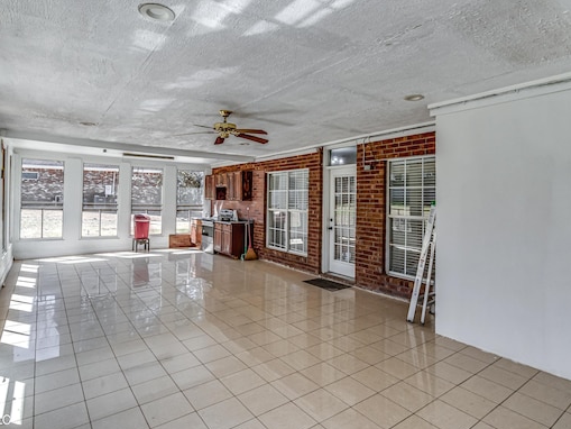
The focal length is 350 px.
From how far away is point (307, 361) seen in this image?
3178 mm

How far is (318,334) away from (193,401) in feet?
5.52

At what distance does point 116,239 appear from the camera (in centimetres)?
910

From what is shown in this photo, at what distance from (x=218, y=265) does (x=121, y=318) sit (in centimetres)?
345

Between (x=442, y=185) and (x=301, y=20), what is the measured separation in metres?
2.54

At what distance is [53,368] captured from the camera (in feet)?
9.58

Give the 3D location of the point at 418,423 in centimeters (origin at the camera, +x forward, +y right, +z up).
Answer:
(231, 89, -139)

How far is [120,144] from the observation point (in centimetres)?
666

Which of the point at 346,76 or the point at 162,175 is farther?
the point at 162,175

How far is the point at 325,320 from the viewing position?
4.26 meters

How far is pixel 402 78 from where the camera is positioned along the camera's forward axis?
10.1 feet

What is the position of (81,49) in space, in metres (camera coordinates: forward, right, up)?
(2.58, -1.54, 1.24)

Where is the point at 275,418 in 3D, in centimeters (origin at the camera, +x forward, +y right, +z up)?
(233, -7, -138)

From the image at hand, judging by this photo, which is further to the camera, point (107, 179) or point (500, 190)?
point (107, 179)

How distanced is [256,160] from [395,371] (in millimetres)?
6329

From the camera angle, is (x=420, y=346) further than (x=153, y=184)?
No

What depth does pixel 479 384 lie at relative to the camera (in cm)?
286

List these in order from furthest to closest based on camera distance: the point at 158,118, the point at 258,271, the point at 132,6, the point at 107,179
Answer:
1. the point at 107,179
2. the point at 258,271
3. the point at 158,118
4. the point at 132,6

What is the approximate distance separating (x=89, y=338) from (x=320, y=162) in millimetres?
4682

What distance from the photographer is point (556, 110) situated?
3056 mm

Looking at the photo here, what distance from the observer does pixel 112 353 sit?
3241mm

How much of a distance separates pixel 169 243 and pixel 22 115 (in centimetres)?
576

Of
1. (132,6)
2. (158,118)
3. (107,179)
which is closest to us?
(132,6)
